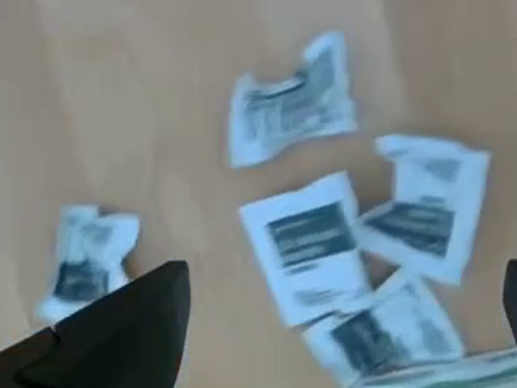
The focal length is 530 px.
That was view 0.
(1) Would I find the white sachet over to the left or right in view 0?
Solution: left
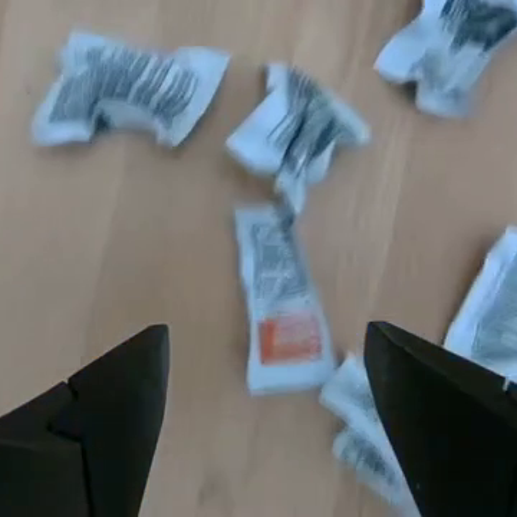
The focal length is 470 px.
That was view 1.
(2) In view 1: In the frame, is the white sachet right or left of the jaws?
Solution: left
